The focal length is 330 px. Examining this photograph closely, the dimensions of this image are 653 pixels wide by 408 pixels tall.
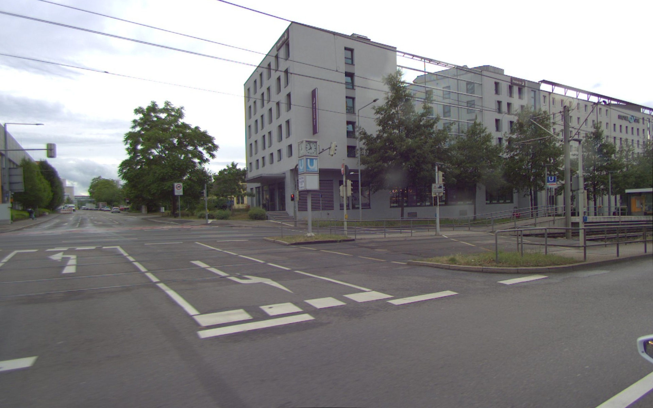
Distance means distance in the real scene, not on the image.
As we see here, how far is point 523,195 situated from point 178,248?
60162 mm

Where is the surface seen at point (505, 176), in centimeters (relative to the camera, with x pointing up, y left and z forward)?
(430, -2652, 5024)

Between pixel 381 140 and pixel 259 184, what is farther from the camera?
pixel 259 184

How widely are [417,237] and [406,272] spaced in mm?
9812

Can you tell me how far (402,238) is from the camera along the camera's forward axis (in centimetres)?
1672

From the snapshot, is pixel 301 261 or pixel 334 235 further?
pixel 334 235

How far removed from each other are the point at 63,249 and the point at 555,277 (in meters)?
15.1

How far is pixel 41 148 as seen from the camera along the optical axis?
23.9 m

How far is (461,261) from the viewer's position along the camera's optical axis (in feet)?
28.1

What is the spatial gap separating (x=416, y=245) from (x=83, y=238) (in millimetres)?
15700

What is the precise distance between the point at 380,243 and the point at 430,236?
4.86 m

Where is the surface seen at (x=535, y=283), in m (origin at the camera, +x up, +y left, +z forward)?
(-1.48, -4.14, 6.72)

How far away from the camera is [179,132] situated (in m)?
40.3

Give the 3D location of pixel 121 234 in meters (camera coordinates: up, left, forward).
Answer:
(-1.47, 11.50, 18.53)

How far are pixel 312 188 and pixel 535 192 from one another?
56.4 meters

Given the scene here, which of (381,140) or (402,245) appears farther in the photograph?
(381,140)

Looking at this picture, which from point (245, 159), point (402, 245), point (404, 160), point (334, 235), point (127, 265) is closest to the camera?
point (127, 265)

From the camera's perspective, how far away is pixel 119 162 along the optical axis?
40131mm

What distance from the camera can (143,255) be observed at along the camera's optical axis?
10.6 m

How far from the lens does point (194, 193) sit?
42885 mm

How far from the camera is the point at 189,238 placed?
16.0 meters

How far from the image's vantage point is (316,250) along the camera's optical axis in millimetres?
11992

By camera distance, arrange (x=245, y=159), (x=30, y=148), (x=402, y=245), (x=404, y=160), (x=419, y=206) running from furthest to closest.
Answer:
(x=245, y=159) → (x=419, y=206) → (x=404, y=160) → (x=30, y=148) → (x=402, y=245)
